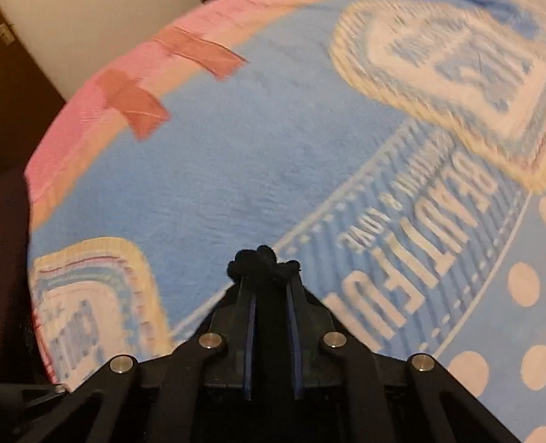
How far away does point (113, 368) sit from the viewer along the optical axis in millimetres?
64

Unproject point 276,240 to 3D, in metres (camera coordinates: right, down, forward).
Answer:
(0.002, 0.013, 0.200)

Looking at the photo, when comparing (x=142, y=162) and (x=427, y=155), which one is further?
(x=142, y=162)

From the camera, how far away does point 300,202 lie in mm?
211

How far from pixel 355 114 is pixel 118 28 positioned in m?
2.057

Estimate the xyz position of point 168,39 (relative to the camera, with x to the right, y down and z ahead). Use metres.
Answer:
(-0.169, -0.293, 0.380)

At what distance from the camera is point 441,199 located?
182mm

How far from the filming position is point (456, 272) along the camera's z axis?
15.6 cm

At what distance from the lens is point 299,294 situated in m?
0.101

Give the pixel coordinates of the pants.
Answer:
(264, 260)

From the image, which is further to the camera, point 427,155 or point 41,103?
point 41,103

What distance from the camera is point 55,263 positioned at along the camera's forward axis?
0.269 meters

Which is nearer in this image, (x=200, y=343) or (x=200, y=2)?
(x=200, y=343)

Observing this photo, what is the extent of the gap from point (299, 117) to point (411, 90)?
11.6cm

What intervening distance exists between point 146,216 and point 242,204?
9.4 centimetres

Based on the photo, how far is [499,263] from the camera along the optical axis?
149 millimetres

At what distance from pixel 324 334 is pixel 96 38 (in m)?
2.192

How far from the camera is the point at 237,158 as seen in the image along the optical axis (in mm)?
247
